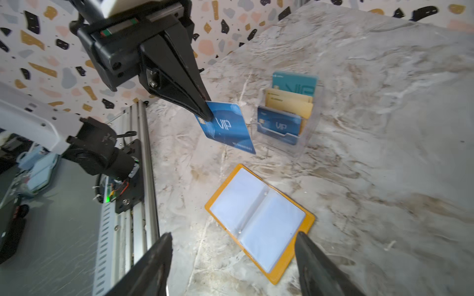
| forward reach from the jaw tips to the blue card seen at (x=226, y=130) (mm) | 102 |
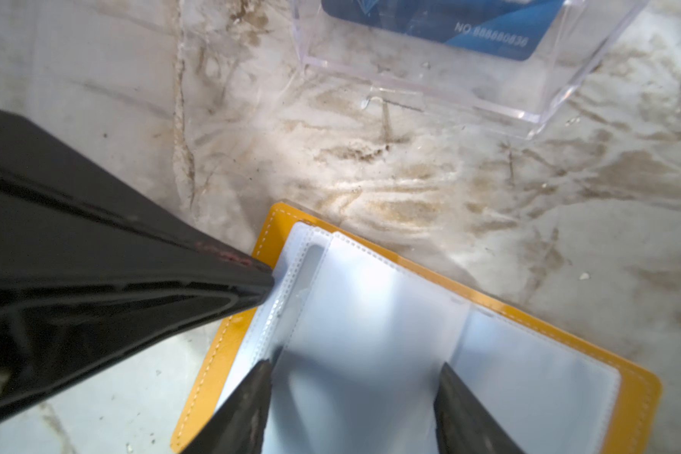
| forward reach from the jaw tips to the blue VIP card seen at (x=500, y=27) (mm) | 53 |
